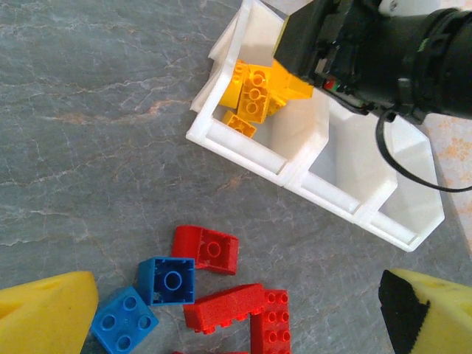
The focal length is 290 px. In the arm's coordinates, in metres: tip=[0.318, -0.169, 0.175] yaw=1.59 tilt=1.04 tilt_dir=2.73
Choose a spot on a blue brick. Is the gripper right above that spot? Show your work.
Blue brick: pixel (123, 321)
Going straight down, the gripper lands at: (129, 300)
Offset right in the image ≈ -0.001 m
Offset up in the image ≈ -0.013 m
Image right, in the arm's axes = (cos(yaw), sin(yaw)) = (cos(1.59), sin(1.59)) = (-0.019, 1.000)
Image up, in the arm's axes = (-sin(yaw), cos(yaw)) = (-1.000, -0.019)
Move = offset right · image right + offset up · image up = -0.001 · (-0.019, 1.000) + (-0.013) · (-1.000, -0.019) = (0.013, -0.001) m
Goal = tip + move = (0.318, -0.169) + (0.013, -0.001) = (0.331, -0.170) m
Distance to move = √(0.013² + (-0.001)²) = 0.013 m
Lined up (within 0.02 m)? 0.013 < 0.02, so yes
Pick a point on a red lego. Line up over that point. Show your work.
Red lego: pixel (228, 305)
Going straight down, the gripper lands at: (129, 300)
Offset right in the image ≈ 0.082 m
Offset up in the image ≈ -0.003 m
Image right, in the arm's axes = (cos(yaw), sin(yaw)) = (cos(1.59), sin(1.59)) = (-0.019, 1.000)
Image up, in the arm's axes = (-sin(yaw), cos(yaw)) = (-1.000, -0.019)
Move = offset right · image right + offset up · image up = 0.082 · (-0.019, 1.000) + (-0.003) · (-1.000, -0.019) = (0.001, 0.082) m
Goal = tip + move = (0.318, -0.169) + (0.001, 0.082) = (0.319, -0.087) m
Distance to move = √(0.001² + 0.082²) = 0.082 m
Lined up to begin with (within 0.02 m)? 0.082 ≥ 0.02, so no
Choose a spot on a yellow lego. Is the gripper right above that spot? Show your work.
Yellow lego: pixel (238, 123)
Going straight down, the gripper lands at: (129, 300)
Offset right in the image ≈ 0.093 m
Offset up in the image ≈ 0.180 m
Image right, in the arm's axes = (cos(yaw), sin(yaw)) = (cos(1.59), sin(1.59)) = (-0.019, 1.000)
Image up, in the arm's axes = (-sin(yaw), cos(yaw)) = (-1.000, -0.019)
Move = offset right · image right + offset up · image up = 0.093 · (-0.019, 1.000) + 0.180 · (-1.000, -0.019) = (-0.182, 0.090) m
Goal = tip + move = (0.318, -0.169) + (-0.182, 0.090) = (0.136, -0.079) m
Distance to move = √((-0.182)² + 0.090²) = 0.203 m
Lined up (within 0.02 m)? 0.203 ≥ 0.02, so no
